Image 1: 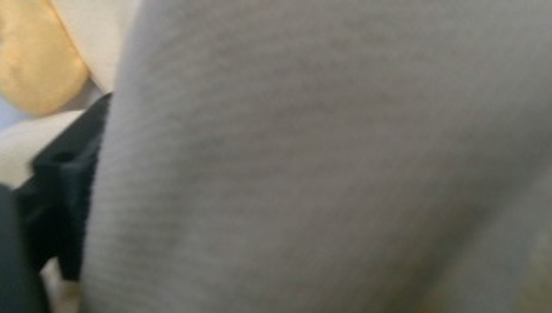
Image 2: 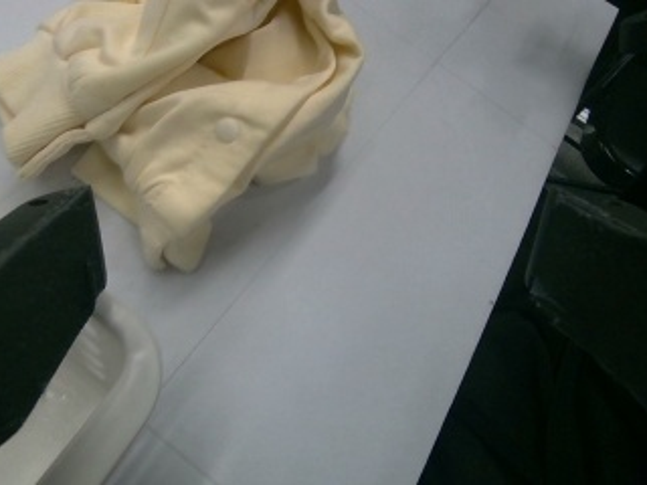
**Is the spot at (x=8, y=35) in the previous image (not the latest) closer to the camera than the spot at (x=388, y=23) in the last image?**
yes

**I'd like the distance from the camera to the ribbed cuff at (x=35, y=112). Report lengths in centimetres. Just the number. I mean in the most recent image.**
16.8

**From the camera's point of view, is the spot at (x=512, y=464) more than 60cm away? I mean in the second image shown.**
no

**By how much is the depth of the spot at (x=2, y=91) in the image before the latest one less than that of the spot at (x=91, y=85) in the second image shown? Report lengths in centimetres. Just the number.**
5.9

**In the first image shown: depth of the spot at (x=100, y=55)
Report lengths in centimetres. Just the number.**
11.5

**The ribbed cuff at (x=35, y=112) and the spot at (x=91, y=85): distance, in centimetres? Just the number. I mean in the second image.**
3.0

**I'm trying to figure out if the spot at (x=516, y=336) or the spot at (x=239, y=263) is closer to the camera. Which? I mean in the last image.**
spot at (x=239, y=263)

